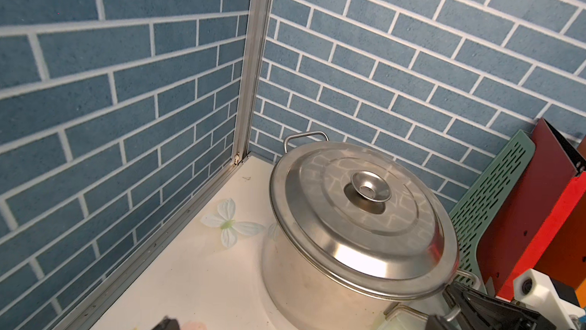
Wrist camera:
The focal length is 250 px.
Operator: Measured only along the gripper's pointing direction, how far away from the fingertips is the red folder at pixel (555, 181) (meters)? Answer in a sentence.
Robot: The along-axis distance from the fingertips to the red folder at pixel (555, 181) works out to 0.235 m.
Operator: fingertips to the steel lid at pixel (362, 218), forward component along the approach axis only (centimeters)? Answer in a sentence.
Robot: Counting only the direction the gripper points, the steel lid at pixel (362, 218) is ahead of the jaw tips by 19.9 cm.
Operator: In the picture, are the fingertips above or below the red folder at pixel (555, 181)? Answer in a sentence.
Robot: In the picture, the fingertips are below the red folder at pixel (555, 181).
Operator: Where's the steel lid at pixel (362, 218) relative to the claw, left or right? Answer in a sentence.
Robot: Horizontally, the steel lid at pixel (362, 218) is offset from the gripper to the right.
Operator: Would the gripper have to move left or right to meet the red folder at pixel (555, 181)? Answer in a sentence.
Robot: Horizontally, the red folder at pixel (555, 181) is offset from the gripper to the right.
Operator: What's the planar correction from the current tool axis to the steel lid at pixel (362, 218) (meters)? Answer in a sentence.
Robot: The in-plane displacement from the gripper axis to the steel lid at pixel (362, 218) amounts to 0.075 m to the right and 0.099 m down.
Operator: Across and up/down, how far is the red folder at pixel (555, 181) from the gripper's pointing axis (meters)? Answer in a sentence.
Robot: To center the red folder at pixel (555, 181) on the tool axis, the gripper moves 0.334 m to the right and 0.069 m down.
